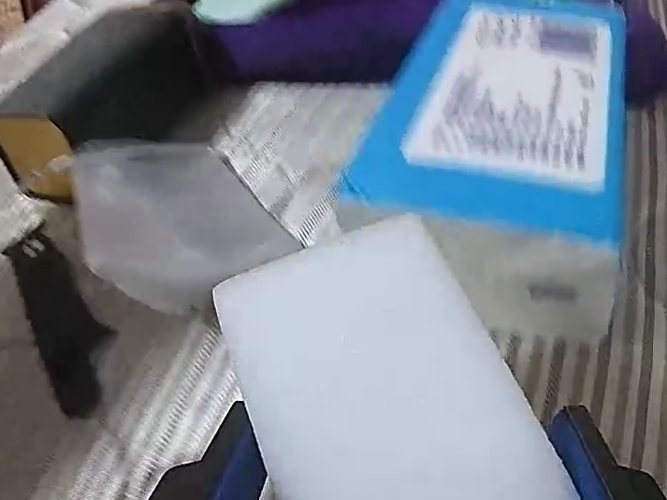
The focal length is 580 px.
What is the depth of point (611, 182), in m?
0.167
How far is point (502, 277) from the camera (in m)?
0.178
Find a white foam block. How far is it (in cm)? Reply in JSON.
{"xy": [422, 486], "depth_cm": 9.1}
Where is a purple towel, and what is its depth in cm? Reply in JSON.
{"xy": [312, 43], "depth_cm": 30.5}
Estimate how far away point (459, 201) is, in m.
0.167
